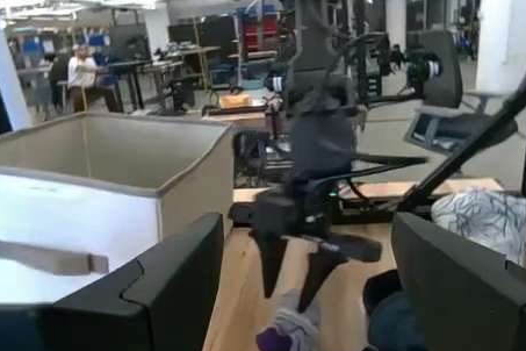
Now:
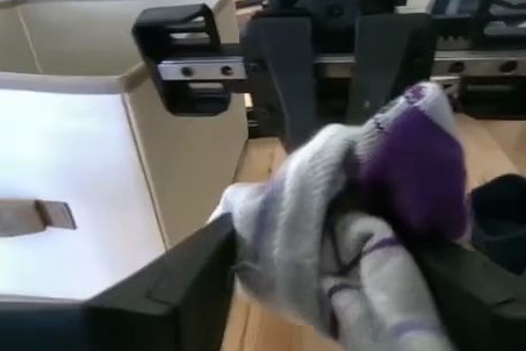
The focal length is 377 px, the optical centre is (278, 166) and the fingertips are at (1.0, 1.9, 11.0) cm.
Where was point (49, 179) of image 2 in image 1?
[101, 242]
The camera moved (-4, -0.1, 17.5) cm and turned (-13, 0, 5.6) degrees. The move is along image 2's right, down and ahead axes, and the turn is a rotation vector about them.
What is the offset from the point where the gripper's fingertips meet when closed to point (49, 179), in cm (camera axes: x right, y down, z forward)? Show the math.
Same point in image 1: (101, 242)
Lens distortion: small
Corrected for the turn = (101, 242) rotated by (13, 0, -5.6) degrees = (109, 172)
Disparity in x = 109 − 49 = 60 px
Pixels from centre = 109 − 278 = -169 px
Depth = (focal length × move right − pixels from centre × move ahead) / disparity = (377 × (-4) − (-169) × 17.5) / 60 = (-1508 − (-2957.5)) / 60 = 1449.5 / 60 = 24.2 cm
Right of the camera ≈ -14.9 cm
Down from the camera ≈ 0.8 cm
From the fingertips = (right, down, depth) − fingertips = (-14.9, 0.8, 24.2) − (1.0, 1.9, 11.0) = (-15.9, -1.1, 13.2) cm
Between the fingers? no
